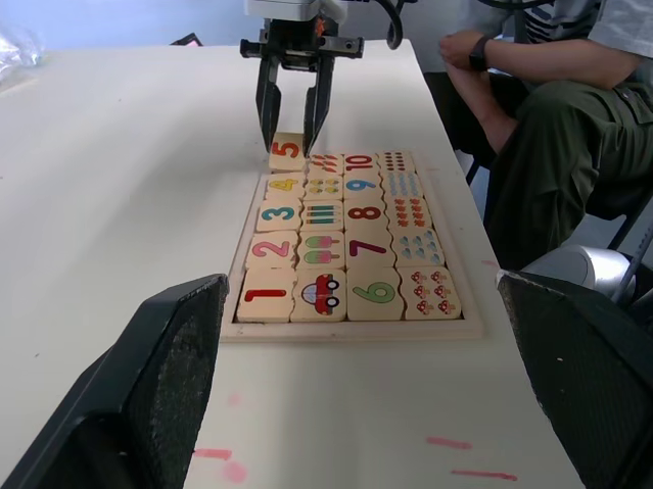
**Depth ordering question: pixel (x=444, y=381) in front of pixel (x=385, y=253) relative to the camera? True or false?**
True

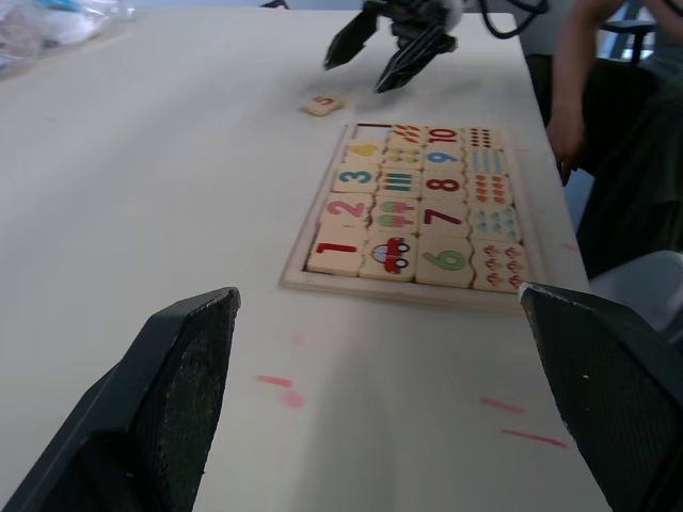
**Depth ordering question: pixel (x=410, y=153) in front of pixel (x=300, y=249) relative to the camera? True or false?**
False

